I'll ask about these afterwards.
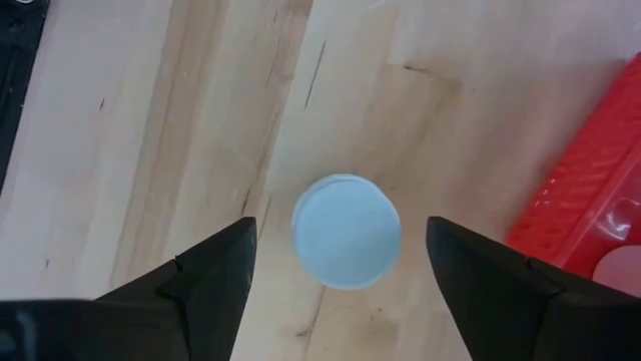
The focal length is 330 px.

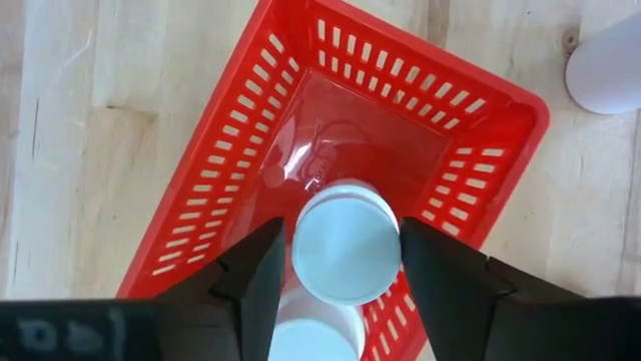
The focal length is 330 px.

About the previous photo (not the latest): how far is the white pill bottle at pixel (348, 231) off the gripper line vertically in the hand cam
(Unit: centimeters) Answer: up by 0.3
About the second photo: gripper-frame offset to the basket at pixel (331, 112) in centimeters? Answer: left by 0.5, up by 2.7 and forward by 8.0
